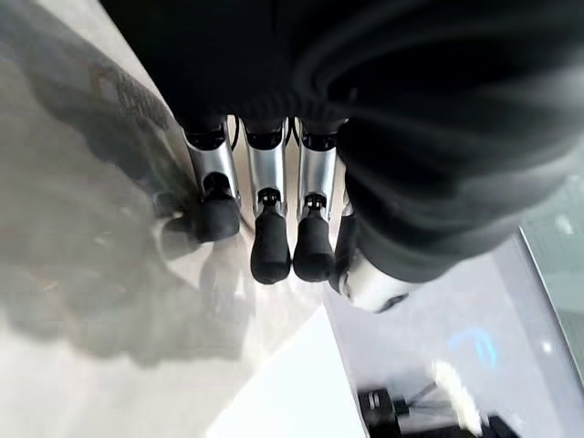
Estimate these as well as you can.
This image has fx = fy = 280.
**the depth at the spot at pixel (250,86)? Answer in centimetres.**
7 centimetres

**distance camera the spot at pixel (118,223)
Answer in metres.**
0.09 metres

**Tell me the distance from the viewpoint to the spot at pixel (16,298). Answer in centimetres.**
6 centimetres

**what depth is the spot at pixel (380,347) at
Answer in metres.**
0.47 metres

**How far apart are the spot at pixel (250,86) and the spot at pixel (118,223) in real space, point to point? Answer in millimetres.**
62 millimetres

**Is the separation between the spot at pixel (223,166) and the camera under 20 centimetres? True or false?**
True

